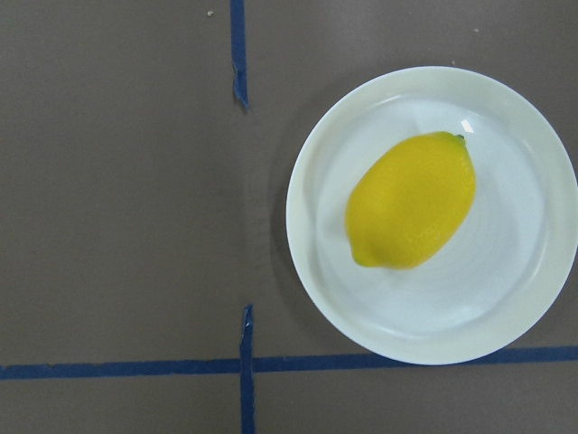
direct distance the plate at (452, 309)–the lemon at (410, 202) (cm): 9.2
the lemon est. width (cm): 6.2
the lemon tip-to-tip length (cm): 9.3
